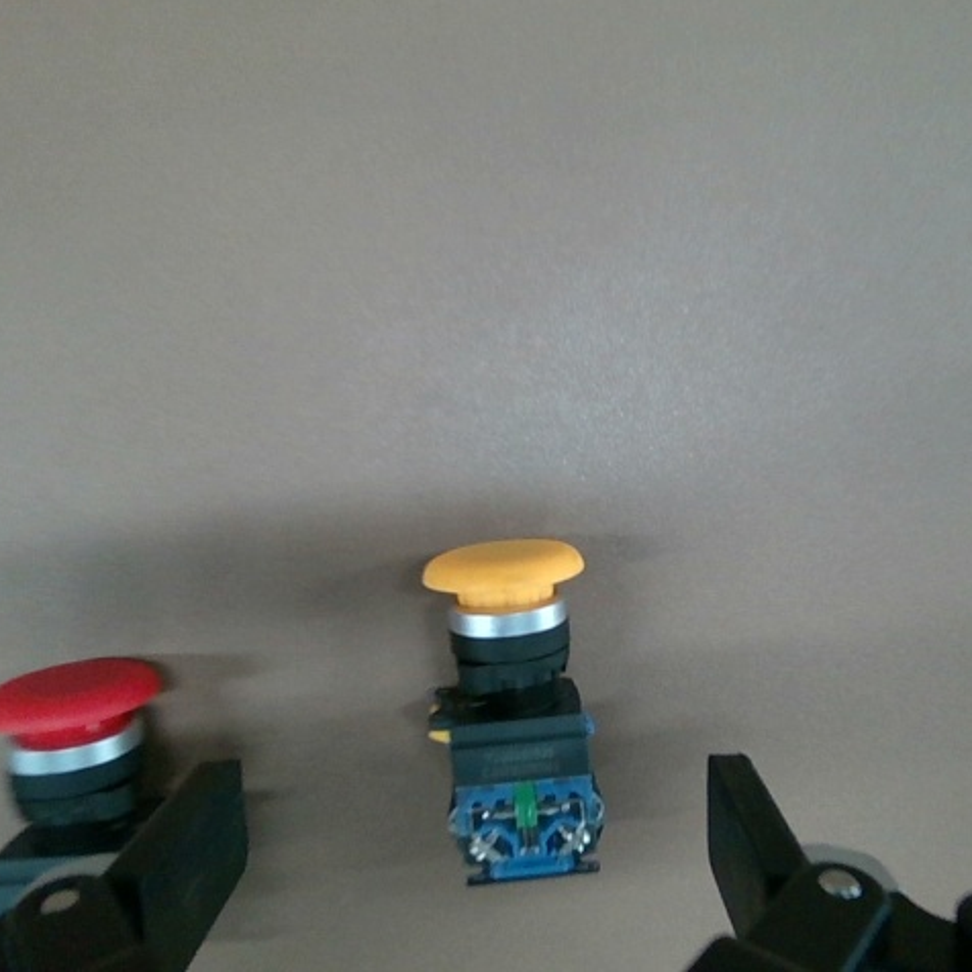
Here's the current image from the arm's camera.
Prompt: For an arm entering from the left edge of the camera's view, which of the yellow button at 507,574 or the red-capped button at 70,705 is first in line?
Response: the red-capped button

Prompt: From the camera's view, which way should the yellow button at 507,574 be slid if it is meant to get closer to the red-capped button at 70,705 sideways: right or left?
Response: left

